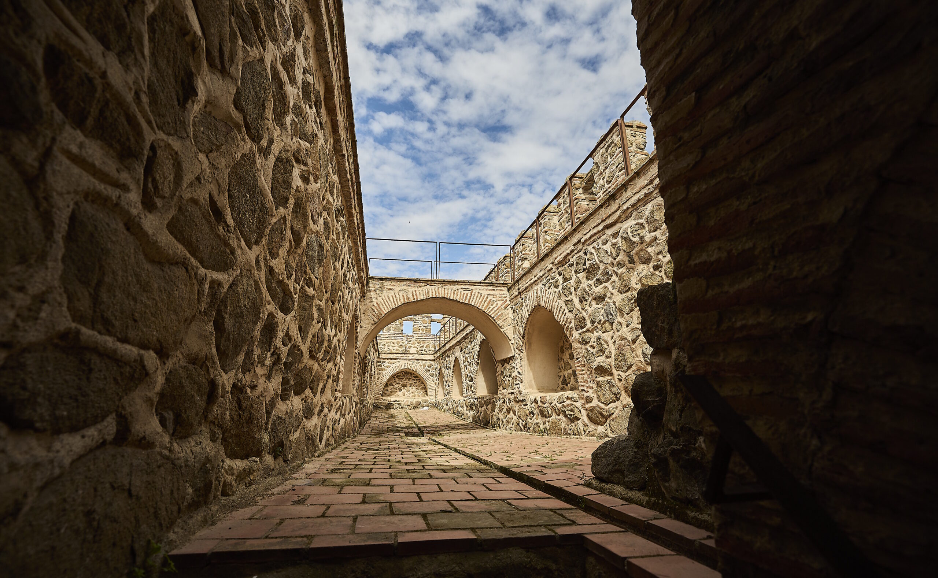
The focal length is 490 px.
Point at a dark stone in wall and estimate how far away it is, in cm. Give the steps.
Pixel: (122, 283)
Endpoints: (67, 231), (178, 340)
Apparent size = √((178 - 67)² + (340 - 231)²) = 156 px
Physical size ≈ 38.9 cm
Distance from the camera = focal length · physical size / apparent size = 490 · 38.9 / 156 = 122.2 cm
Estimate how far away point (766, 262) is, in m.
1.315
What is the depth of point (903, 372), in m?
1.083
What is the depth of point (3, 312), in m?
1.000
